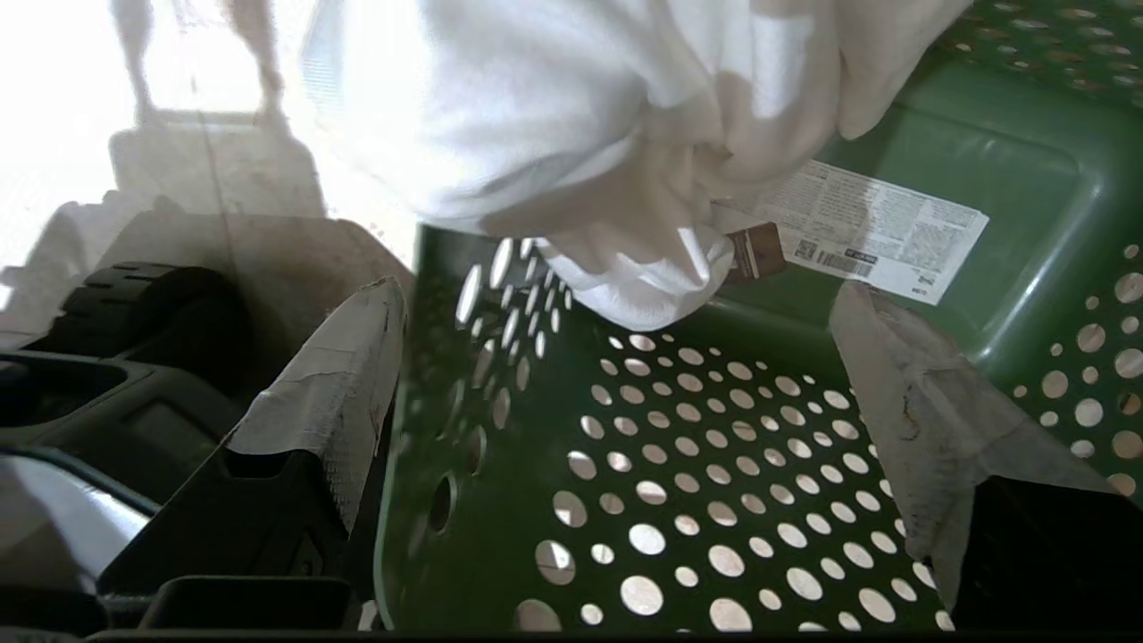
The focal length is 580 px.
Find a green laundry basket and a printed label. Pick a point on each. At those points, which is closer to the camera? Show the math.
Green laundry basket: pixel (714, 500), depth ≈ 29.7 cm
Printed label: pixel (875, 231), depth ≈ 38.3 cm
Comparison: 29.7 < 38.3
Closer to the camera: green laundry basket
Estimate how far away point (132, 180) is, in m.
0.451
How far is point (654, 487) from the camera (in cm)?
29.5
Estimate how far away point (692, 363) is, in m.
0.385
